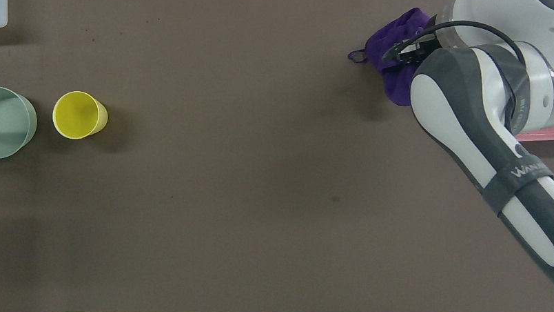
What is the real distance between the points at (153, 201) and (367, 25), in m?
0.503
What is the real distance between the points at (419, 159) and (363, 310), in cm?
28.2
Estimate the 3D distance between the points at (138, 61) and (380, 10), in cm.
45.3
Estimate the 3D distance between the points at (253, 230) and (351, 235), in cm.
17.3
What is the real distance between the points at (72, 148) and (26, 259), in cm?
20.4
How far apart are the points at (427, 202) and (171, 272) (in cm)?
47.1
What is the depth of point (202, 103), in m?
0.848
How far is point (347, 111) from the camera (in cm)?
85.0
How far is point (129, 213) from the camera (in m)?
0.836
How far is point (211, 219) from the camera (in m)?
0.836
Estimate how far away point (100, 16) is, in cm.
86.6
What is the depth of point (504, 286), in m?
0.821
